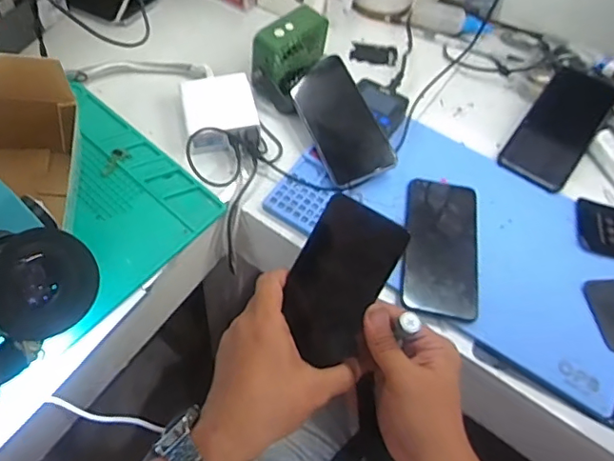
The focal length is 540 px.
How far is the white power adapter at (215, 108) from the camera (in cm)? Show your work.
Opposite edges: (180, 104), (255, 104)
Physical size parallel to the image plane ~ 9.2 cm
Apparent size = 255 - 180 = 75 px
Distance = focal length * physical size / apparent size = 540 * 9.2 / 75 = 66.2 cm
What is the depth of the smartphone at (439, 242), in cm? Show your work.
Opposite edges: (439, 181), (439, 316)
Physical size parallel to the image plane ~ 14.3 cm
Apparent size = 316 - 181 = 135 px
Distance = focal length * physical size / apparent size = 540 * 14.3 / 135 = 57.2 cm
